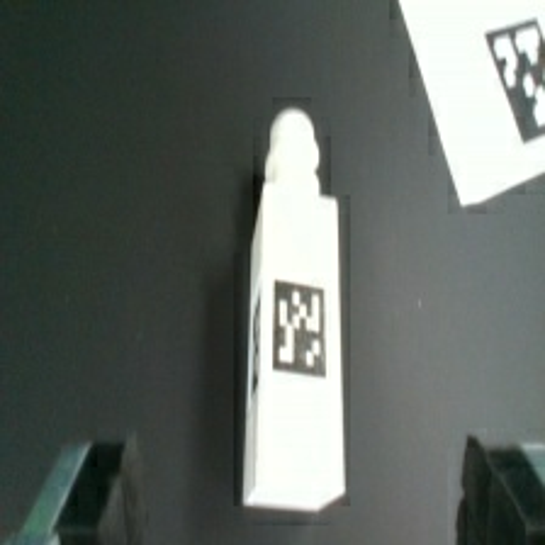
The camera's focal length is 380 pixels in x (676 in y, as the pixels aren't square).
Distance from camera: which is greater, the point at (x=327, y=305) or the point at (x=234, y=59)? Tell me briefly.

It would be the point at (x=234, y=59).

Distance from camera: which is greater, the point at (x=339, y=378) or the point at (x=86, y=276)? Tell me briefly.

It would be the point at (x=86, y=276).

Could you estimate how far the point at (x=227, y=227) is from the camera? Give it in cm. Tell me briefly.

Roughly 17.6 cm from the viewpoint.

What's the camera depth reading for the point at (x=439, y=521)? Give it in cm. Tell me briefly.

That's 16.2 cm.

